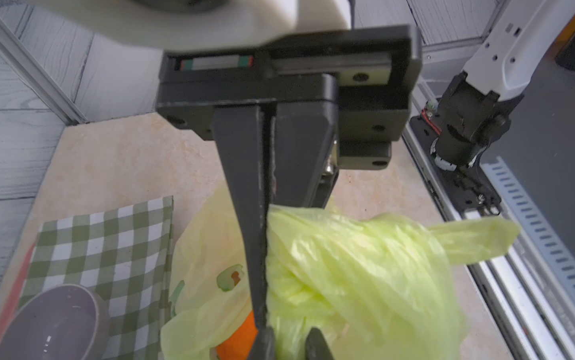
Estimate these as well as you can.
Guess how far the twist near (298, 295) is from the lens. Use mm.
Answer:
About 87 millimetres.
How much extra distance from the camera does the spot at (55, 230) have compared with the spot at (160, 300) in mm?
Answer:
It's 66 millimetres deeper.
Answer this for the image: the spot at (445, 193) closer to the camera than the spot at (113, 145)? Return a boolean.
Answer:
True
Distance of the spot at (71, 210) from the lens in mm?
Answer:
Approximately 457 millimetres.
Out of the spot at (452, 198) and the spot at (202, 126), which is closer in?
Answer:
That would be the spot at (202, 126).
